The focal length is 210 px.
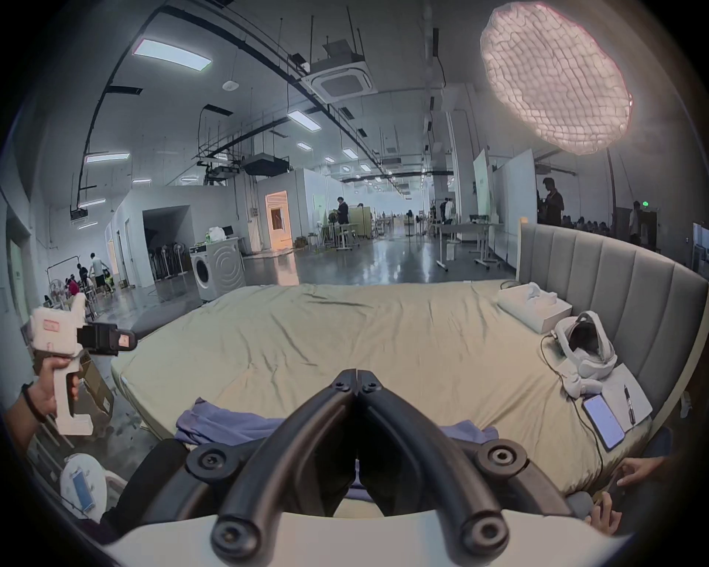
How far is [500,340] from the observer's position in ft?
1.846

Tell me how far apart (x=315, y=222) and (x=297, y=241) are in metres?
0.909

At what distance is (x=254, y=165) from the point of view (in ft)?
19.368

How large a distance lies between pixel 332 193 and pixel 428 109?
4.692m

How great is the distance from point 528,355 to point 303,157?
862.8 cm

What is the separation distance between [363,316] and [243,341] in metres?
0.491

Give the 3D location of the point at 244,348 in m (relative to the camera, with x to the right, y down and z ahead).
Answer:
(-0.392, 0.232, 0.662)

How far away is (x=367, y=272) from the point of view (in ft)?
11.626

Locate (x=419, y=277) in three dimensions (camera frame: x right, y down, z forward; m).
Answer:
(0.963, -0.098, 3.034)

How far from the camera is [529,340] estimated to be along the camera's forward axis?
20.42 inches

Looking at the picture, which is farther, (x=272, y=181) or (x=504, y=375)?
(x=272, y=181)

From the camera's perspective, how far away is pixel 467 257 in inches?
153.26

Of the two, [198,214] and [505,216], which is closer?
[505,216]

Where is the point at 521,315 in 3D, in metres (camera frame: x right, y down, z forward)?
(0.637, 0.121, 0.632)

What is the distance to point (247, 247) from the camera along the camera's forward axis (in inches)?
284.80

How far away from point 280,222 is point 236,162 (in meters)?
2.872

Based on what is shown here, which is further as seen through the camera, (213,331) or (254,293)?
(254,293)

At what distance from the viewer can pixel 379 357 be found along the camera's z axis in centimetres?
58.6

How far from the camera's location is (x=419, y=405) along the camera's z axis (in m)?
0.400

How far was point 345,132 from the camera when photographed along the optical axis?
534.4 cm

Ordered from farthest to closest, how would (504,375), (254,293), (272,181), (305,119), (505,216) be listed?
(272,181)
(305,119)
(505,216)
(254,293)
(504,375)

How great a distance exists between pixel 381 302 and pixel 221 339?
28.86 inches

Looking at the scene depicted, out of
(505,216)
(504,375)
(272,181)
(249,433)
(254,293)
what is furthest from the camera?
(272,181)
